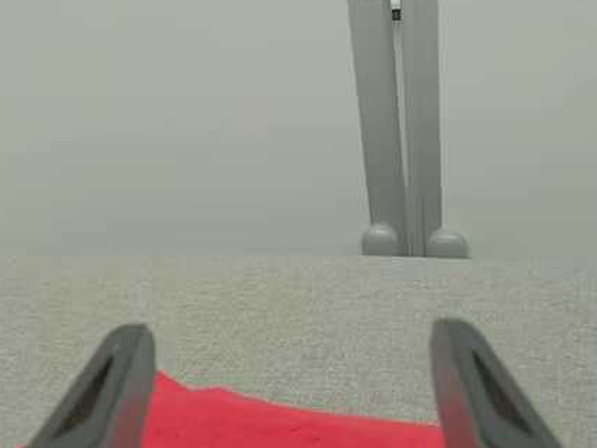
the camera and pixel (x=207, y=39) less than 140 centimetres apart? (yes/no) yes
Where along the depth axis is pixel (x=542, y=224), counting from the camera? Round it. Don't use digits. sixty-nine centimetres
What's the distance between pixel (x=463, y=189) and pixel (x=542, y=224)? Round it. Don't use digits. eight centimetres
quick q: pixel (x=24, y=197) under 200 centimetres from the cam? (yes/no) yes
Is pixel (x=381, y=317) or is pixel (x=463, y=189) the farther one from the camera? pixel (x=463, y=189)
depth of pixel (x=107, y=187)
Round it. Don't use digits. eighty-four centimetres
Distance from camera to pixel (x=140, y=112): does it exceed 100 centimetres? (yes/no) no
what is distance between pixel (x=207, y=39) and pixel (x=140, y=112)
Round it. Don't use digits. twelve centimetres
